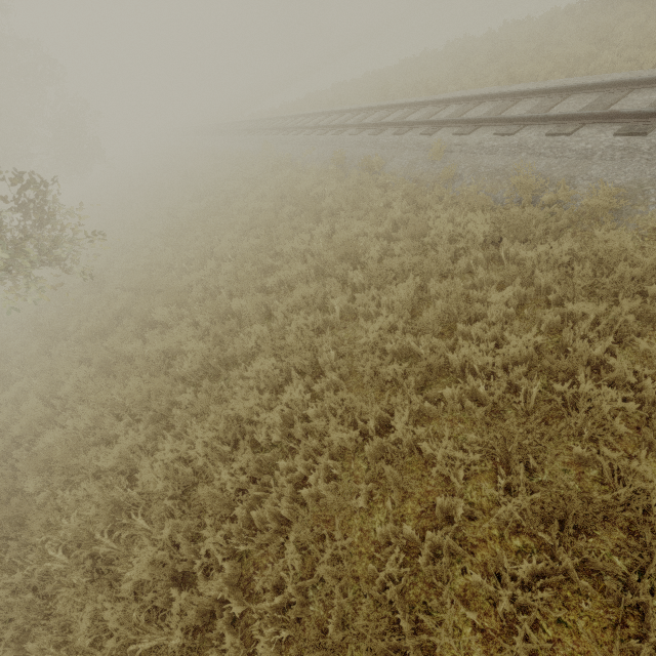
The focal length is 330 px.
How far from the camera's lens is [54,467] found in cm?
543

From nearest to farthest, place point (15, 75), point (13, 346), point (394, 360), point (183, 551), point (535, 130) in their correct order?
point (183, 551)
point (394, 360)
point (535, 130)
point (13, 346)
point (15, 75)

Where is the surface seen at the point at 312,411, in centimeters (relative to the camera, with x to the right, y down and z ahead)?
(-22, 116, 454)

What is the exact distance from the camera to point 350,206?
8.62m

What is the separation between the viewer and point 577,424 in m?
3.34

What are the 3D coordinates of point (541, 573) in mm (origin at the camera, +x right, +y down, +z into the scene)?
(1802, 2070, 2766)

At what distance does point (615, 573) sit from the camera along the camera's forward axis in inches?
98.6

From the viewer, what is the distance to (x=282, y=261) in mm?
8148

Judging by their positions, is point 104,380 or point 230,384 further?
point 104,380

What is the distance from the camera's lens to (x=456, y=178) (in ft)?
24.3

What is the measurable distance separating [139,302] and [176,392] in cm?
391

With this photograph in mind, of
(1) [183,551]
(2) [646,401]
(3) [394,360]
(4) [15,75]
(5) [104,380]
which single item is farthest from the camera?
(4) [15,75]

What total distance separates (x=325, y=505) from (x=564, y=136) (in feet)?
26.2

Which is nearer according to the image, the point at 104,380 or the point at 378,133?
the point at 104,380

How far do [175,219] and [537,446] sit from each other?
50.1 feet

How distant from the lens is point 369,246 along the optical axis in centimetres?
682

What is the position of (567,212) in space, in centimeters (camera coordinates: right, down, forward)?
(393, -190, 539)

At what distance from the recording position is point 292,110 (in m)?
23.2

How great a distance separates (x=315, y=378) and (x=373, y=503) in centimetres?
212

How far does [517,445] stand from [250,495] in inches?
119

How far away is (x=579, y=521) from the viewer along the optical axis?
2.85 m

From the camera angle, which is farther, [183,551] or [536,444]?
[183,551]
